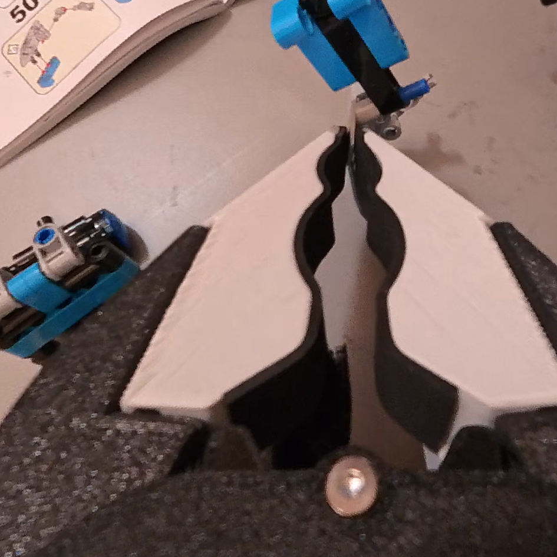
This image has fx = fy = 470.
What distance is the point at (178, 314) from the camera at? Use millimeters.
83 millimeters
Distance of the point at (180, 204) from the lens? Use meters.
0.184 meters
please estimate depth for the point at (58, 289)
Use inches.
5.7 inches
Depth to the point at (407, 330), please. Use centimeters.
7.5 centimeters
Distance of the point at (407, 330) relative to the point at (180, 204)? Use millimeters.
129 millimeters
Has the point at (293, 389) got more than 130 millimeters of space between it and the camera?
no
